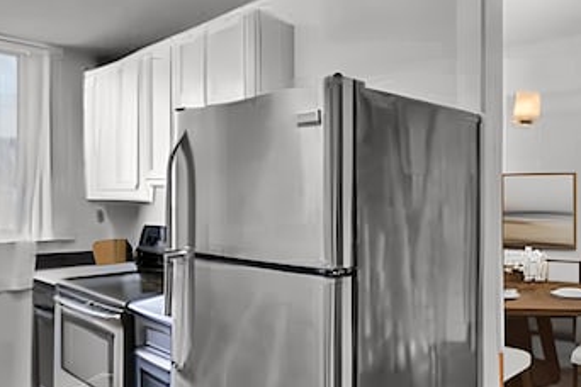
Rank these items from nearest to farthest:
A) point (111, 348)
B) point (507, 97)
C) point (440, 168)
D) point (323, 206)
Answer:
point (323, 206) → point (440, 168) → point (111, 348) → point (507, 97)

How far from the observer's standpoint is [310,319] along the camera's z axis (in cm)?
146

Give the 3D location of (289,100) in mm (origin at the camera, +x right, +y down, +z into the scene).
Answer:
(-8, -254, 1530)

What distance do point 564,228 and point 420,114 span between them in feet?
11.7

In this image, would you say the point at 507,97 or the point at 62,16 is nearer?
the point at 62,16

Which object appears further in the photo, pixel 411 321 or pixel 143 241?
pixel 143 241

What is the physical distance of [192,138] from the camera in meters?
1.84

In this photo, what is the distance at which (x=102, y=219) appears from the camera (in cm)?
362

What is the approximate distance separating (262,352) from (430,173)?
731 mm

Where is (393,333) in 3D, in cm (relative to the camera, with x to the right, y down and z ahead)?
(28, 40, 158)

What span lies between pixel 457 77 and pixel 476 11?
22cm

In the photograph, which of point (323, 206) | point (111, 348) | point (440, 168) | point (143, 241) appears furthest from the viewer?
point (143, 241)

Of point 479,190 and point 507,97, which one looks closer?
point 479,190

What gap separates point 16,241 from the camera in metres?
3.15

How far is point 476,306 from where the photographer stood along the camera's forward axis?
195 cm

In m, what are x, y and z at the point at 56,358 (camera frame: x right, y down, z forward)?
(-1.30, 0.92, 2.90)

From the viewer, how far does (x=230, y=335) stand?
1692 mm

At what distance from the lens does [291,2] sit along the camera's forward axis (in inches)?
99.1

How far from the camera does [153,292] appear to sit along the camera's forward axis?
2.68 m

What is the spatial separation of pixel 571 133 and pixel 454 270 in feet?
11.0

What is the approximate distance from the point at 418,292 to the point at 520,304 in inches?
91.3

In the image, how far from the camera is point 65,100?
11.3 ft

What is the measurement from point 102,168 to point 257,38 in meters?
1.45
